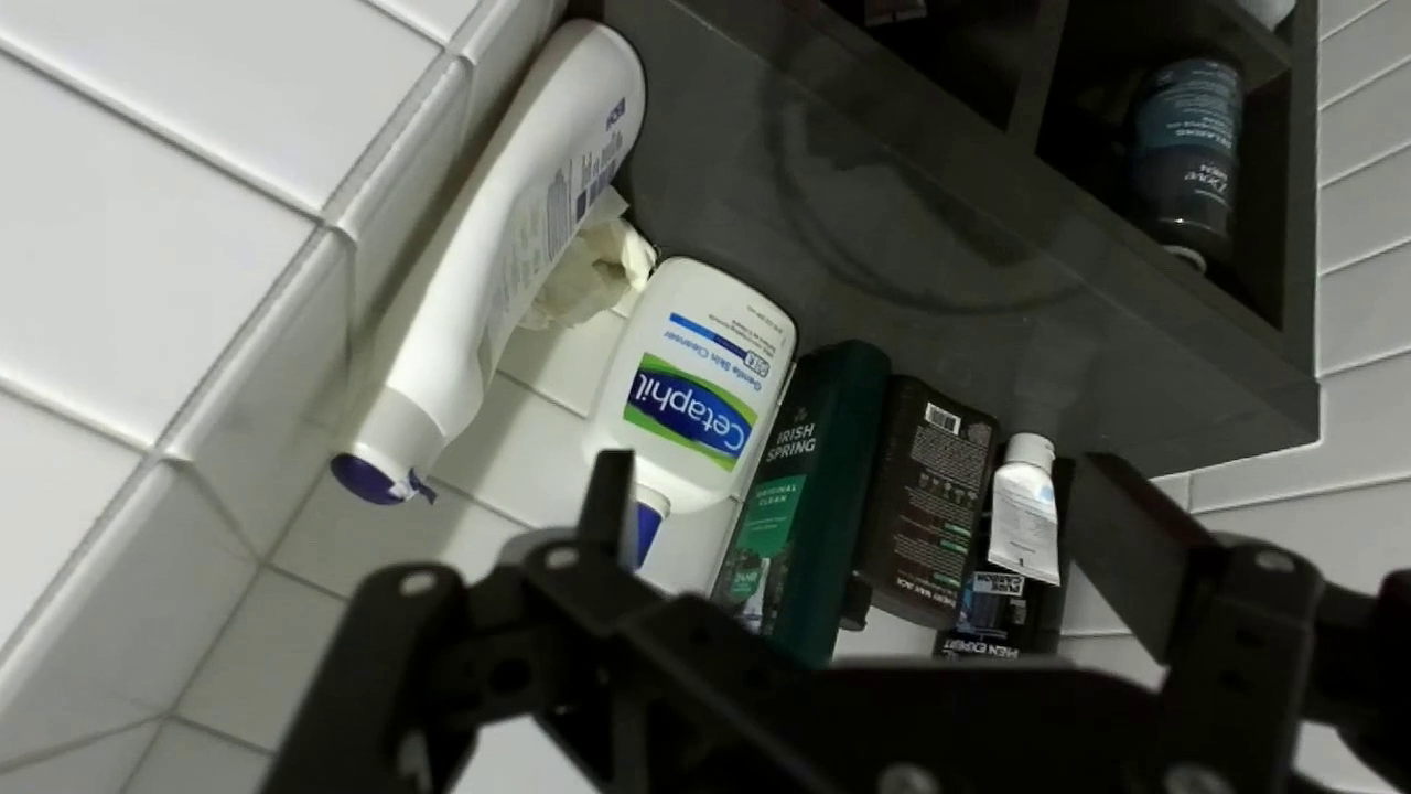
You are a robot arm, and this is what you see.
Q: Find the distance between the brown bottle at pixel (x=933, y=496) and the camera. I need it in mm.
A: That's 478 mm.
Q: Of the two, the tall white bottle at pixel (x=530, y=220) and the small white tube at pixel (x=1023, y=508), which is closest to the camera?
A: It looks like the tall white bottle is nearer.
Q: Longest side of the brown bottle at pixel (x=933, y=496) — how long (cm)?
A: 13.7 cm or so.
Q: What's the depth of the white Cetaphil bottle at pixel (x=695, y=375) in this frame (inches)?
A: It's about 17.5 in away.
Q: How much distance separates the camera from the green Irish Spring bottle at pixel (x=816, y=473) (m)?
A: Depth: 0.454 m.
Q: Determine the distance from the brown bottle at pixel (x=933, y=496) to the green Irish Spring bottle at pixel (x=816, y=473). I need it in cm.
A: I'd say 7.8 cm.
